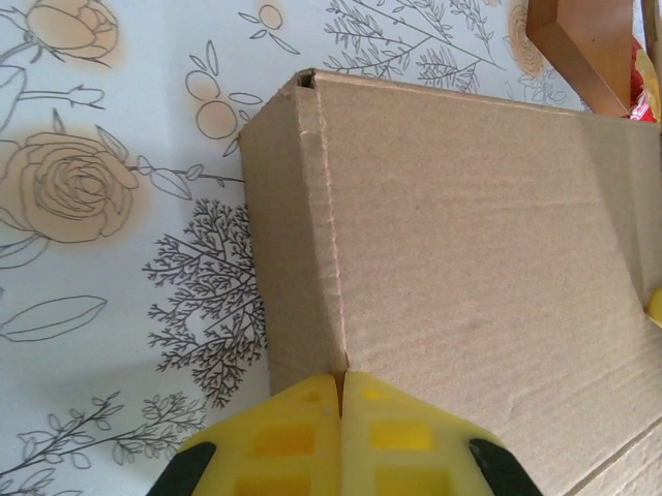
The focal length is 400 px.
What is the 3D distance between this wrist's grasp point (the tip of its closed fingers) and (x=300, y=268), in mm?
31

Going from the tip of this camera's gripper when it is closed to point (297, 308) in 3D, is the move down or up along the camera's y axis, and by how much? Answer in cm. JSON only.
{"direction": "up", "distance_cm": 1.9}

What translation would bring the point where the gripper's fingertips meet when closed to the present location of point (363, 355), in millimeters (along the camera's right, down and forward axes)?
(5, -9, 2)

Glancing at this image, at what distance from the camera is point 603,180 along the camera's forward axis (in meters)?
0.16

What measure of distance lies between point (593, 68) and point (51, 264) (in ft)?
1.02

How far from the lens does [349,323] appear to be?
93 mm

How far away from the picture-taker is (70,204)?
0.10 meters

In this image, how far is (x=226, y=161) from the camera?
119 millimetres

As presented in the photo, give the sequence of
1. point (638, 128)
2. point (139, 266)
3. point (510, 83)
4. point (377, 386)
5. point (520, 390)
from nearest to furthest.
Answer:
point (377, 386), point (139, 266), point (520, 390), point (638, 128), point (510, 83)

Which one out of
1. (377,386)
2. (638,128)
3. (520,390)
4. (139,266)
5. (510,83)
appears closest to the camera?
(377,386)

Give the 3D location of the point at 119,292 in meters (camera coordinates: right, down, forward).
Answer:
(-0.054, 0.011, 0.100)

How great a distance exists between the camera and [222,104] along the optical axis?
12.0 cm

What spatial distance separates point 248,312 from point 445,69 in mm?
146

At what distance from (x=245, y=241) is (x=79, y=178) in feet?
0.15

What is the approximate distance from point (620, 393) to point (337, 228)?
0.15m

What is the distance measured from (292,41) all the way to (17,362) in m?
0.12

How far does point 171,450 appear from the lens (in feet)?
0.35

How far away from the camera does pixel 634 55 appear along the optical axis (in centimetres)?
31.1

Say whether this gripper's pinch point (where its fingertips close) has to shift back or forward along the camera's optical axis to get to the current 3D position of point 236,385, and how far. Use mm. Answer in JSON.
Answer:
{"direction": "forward", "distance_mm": 24}

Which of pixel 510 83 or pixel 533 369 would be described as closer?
pixel 533 369

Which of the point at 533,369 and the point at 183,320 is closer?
the point at 183,320

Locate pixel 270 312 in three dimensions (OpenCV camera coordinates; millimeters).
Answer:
(-19, 19, 118)

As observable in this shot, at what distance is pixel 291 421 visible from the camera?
0.07m

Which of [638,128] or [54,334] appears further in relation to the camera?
[638,128]

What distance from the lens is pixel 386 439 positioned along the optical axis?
0.238 ft

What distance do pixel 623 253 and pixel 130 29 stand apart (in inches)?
7.82

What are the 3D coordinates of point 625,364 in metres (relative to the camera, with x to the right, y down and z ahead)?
(0.124, 0.049, 0.170)
